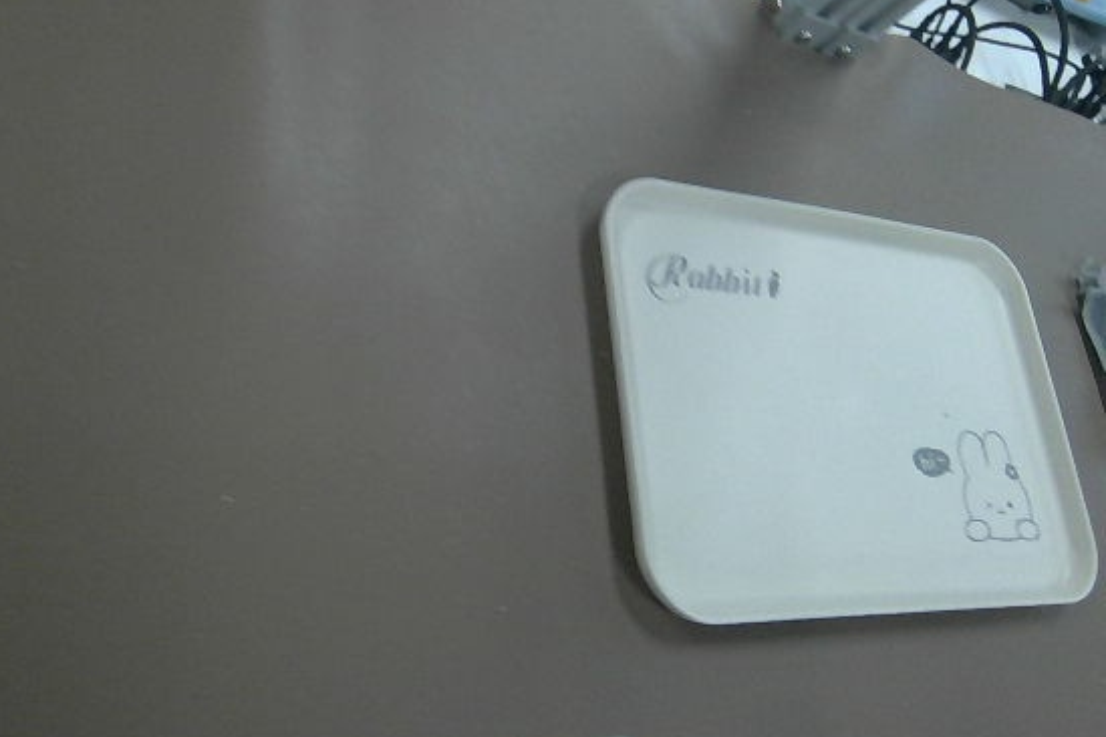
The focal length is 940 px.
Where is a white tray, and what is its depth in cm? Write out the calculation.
Position in the image: (845, 431)
Opposite edges: (838, 212), (862, 612)
Size in the image = sqrt((862 - 838)^2 + (612 - 212)^2) = 401 px
Physical size ≈ 22.2 cm
Distance from the camera = focal length * physical size / size in the image = 940 * 22.2 / 401 = 52.0 cm
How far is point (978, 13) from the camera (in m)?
0.859
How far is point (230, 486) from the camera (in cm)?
35.1
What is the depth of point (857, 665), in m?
0.446
